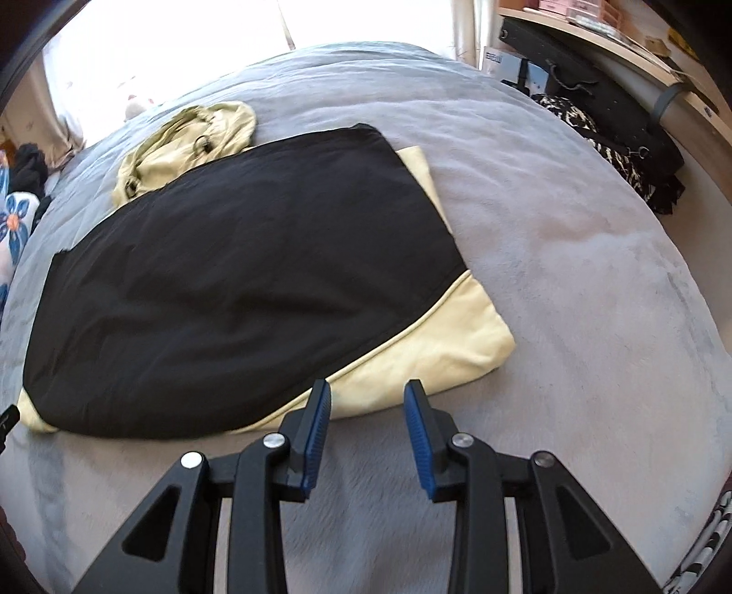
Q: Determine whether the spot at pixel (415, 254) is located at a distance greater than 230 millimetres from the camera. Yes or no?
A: No
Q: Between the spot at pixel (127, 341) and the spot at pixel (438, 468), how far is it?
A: 241 millimetres
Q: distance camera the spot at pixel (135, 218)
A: 228 millimetres
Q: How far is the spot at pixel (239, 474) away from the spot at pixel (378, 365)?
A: 106 millimetres
